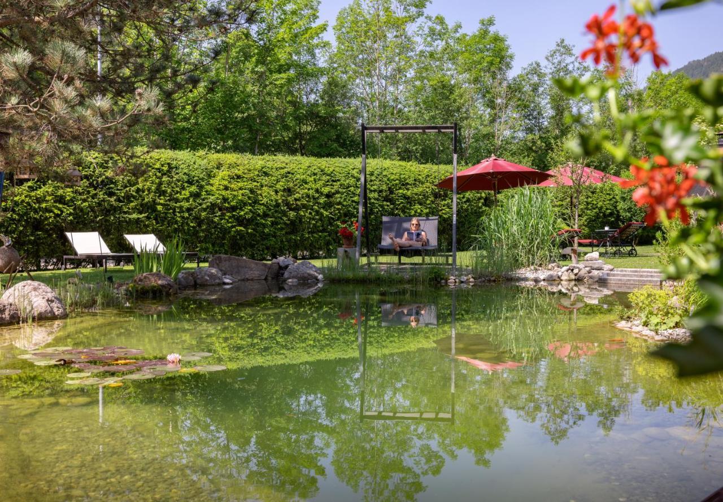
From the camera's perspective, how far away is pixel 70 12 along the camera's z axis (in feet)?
17.6

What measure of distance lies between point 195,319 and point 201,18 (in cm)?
317

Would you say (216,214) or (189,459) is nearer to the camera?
(189,459)

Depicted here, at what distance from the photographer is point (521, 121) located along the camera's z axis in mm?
24719

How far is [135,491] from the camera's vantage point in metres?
2.37

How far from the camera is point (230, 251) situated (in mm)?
12656

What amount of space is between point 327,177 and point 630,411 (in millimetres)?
11099

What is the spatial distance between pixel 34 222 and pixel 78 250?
1.56 metres

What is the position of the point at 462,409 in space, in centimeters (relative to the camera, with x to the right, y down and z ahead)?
(57, 89, 346)

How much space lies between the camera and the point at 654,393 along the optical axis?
376 centimetres

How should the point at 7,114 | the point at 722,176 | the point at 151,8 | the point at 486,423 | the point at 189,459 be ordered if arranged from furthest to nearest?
the point at 151,8, the point at 7,114, the point at 486,423, the point at 189,459, the point at 722,176

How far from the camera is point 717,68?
59.4 meters

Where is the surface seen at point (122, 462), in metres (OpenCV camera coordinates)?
(-1.03, 0.91, 2.65)

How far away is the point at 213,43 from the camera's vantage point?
7199 millimetres

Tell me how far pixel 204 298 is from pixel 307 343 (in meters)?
3.37

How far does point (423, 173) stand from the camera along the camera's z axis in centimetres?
1538

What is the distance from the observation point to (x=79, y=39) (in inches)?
243

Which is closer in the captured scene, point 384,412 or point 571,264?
point 384,412

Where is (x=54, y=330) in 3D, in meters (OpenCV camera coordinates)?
(-2.83, 0.74, 5.68)

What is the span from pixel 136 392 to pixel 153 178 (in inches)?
338

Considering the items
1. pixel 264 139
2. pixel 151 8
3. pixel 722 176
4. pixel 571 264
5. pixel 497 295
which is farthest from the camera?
pixel 264 139

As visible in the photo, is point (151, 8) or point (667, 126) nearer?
point (667, 126)

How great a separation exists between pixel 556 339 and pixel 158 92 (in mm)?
4086
